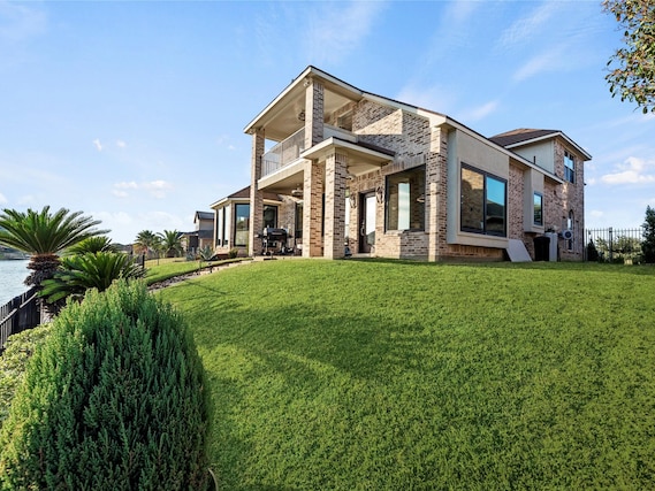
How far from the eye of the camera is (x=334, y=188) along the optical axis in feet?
37.4

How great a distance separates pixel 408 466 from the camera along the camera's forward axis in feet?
9.44

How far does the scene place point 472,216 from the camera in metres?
11.8

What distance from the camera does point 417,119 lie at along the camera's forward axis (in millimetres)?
11690

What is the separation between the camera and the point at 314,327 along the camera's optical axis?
5459 millimetres

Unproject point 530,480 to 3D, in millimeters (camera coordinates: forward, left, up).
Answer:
(2634, -1667, -1925)

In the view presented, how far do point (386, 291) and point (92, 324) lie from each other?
528 cm

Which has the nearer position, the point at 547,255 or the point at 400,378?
the point at 400,378

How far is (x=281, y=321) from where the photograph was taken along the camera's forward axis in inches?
232

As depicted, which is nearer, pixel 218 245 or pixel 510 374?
pixel 510 374

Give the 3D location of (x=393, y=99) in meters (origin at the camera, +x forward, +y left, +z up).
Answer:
(12.65, -2.57, 5.67)

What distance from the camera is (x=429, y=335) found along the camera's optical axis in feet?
15.6

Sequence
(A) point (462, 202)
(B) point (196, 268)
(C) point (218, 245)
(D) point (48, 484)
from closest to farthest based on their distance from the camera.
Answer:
(D) point (48, 484) < (A) point (462, 202) < (B) point (196, 268) < (C) point (218, 245)

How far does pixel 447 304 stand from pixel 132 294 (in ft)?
16.2

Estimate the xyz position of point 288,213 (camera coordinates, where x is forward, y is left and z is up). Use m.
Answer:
(19.09, 2.22, 1.87)

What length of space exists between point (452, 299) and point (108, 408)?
5.45m

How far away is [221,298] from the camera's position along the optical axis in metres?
8.15

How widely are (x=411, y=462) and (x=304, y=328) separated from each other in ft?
9.39

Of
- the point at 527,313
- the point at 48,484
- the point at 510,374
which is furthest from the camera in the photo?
the point at 527,313

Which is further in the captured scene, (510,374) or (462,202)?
(462,202)

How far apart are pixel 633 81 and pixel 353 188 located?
387 inches

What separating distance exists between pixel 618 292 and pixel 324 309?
5.71 metres

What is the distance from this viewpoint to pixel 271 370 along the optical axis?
4.51m
